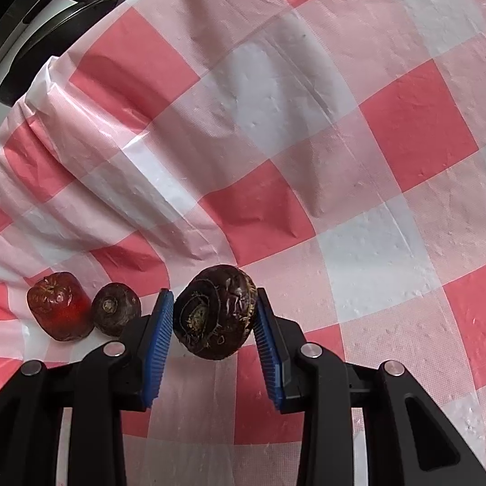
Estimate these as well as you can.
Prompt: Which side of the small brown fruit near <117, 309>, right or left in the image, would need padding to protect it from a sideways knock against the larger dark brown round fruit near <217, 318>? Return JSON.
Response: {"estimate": "right"}

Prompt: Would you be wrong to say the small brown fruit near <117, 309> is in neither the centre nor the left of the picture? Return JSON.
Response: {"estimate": "yes"}

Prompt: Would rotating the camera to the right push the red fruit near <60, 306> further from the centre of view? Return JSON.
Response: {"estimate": "yes"}

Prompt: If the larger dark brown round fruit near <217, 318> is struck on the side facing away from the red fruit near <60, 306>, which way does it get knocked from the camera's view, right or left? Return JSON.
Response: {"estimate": "left"}

